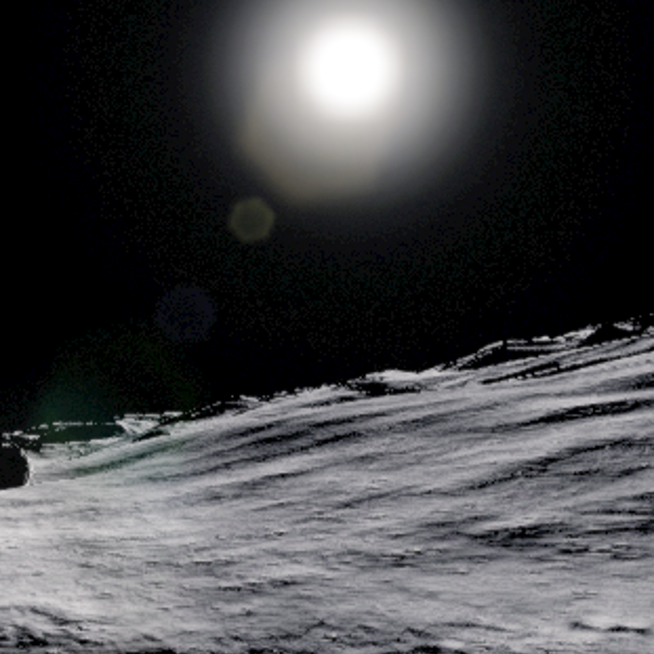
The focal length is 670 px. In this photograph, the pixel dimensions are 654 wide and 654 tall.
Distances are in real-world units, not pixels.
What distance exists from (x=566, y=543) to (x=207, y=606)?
16.2m

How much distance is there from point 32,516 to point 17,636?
1559 inches

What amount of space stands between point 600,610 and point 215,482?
2195 inches

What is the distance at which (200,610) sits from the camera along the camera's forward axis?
2995cm

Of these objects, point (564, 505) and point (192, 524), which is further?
point (192, 524)

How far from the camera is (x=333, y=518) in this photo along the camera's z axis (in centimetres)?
4518

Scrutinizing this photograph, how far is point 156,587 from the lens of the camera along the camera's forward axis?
33.8 metres

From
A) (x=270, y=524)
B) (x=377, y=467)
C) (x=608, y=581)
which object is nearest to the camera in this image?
(x=608, y=581)

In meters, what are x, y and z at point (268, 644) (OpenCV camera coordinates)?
(-2.44, 11.51, 25.76)

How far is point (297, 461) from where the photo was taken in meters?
79.9

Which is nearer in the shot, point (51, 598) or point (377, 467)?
point (51, 598)

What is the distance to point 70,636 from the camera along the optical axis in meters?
27.9

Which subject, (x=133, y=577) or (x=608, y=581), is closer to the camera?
(x=608, y=581)

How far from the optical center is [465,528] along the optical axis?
123ft

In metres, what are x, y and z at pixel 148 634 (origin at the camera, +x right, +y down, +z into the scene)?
(-7.52, 12.44, 27.87)

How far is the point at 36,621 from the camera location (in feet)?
97.3

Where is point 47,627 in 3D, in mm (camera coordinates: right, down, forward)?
(-12291, 12973, 28878)

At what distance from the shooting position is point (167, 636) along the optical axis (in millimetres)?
27476

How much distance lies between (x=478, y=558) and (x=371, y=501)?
664 inches

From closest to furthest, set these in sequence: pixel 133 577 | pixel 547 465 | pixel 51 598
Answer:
pixel 51 598
pixel 133 577
pixel 547 465

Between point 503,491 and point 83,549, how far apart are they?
1062 inches

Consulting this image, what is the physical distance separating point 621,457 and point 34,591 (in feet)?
121

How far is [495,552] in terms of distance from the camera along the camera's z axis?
3307 cm
